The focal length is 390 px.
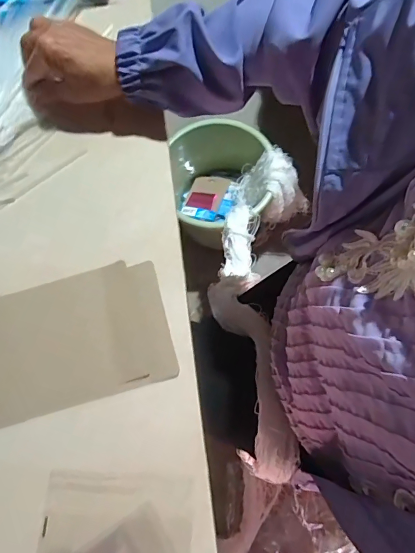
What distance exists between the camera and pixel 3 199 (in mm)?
420

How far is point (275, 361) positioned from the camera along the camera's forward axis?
18.48 inches

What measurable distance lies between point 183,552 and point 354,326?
0.226 meters

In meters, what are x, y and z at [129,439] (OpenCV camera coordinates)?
(-0.067, 0.141, 0.343)

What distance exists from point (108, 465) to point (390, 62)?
370 millimetres

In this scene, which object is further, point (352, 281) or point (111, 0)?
point (111, 0)

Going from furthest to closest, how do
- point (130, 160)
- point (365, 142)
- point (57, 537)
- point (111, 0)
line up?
point (111, 0) > point (130, 160) > point (57, 537) > point (365, 142)

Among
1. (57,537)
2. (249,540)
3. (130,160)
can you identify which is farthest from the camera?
(249,540)

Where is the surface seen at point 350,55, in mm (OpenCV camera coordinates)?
(103, -160, 274)

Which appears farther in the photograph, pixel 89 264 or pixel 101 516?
pixel 89 264

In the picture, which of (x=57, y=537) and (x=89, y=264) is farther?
(x=89, y=264)

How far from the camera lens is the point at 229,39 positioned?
36.1cm

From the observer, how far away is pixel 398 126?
243 millimetres

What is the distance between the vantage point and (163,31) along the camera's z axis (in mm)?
359

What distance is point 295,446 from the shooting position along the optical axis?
1.648 feet

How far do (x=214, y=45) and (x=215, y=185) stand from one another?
82.8 centimetres

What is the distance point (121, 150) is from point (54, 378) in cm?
24.3

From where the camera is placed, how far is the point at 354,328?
0.837 ft

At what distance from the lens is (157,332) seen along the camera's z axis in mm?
371

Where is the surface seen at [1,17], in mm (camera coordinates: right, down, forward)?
(-259, -327, 484)

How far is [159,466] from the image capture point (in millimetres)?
337

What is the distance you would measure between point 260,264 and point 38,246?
826 mm

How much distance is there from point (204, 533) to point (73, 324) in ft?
0.693
